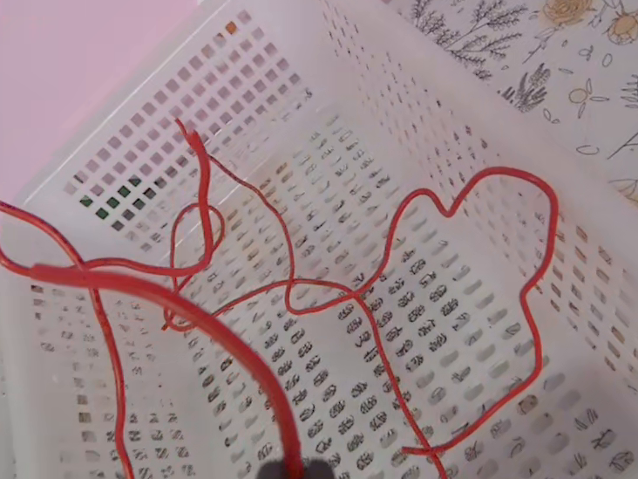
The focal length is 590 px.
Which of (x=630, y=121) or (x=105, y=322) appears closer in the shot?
(x=630, y=121)

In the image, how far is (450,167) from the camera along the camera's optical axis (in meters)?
0.295

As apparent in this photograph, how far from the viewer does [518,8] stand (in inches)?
14.58

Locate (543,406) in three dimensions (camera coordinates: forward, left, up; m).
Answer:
(0.281, -0.102, -0.069)

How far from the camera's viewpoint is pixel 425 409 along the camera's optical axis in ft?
1.002

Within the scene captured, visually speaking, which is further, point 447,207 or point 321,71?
point 321,71

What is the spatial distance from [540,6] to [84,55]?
1.017ft

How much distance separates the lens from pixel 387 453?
1.006ft

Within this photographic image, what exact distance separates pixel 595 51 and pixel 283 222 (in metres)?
0.212

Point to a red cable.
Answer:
[197, 306]

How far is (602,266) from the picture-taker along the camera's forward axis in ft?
0.700

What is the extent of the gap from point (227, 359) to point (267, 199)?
10.2cm

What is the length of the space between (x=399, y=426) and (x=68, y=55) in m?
0.312

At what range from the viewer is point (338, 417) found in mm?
326

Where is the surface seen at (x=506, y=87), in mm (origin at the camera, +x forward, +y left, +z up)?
(355, -115, 89)

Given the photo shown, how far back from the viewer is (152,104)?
370 mm

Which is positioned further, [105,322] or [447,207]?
[105,322]

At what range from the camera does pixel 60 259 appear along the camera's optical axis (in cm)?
38.0
